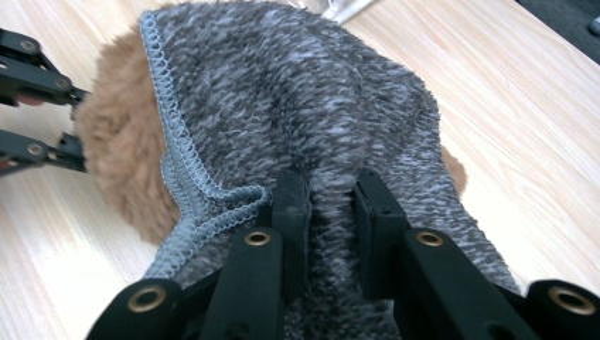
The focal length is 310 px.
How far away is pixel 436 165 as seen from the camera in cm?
13.5

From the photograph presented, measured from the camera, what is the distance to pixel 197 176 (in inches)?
4.38

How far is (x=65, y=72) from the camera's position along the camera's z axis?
0.850 feet

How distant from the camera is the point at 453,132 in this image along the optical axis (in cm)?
26.4

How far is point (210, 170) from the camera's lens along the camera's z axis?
0.11 m

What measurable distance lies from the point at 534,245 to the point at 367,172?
8.40 inches

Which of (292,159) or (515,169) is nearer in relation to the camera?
(292,159)

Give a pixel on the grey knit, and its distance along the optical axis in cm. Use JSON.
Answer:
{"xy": [304, 99], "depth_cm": 10.7}

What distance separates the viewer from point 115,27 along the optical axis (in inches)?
10.98

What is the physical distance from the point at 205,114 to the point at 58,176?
18.0cm

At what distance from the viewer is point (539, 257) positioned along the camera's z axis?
0.23 meters

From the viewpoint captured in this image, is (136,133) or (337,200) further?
(136,133)

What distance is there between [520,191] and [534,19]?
0.666 feet

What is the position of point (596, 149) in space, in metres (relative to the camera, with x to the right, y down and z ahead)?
(0.261, -0.018, 0.269)

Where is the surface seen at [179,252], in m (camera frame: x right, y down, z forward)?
(-0.037, 0.025, 0.093)

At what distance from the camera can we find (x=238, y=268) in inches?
2.41

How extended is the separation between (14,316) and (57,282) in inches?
1.09

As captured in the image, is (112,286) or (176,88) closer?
(176,88)
